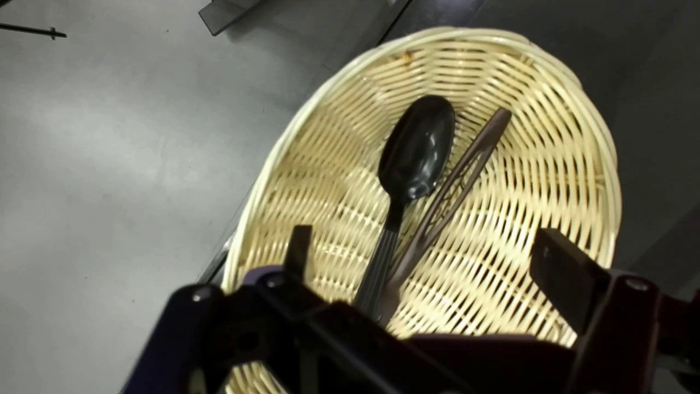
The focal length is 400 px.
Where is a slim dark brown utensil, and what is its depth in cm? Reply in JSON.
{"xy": [477, 155], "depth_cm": 19.3}
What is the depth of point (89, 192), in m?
1.090
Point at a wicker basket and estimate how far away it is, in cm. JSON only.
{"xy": [548, 185], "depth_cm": 18.8}
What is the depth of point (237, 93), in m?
0.981
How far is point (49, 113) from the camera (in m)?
1.041
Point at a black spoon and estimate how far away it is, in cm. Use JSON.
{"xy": [419, 143], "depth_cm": 19.2}
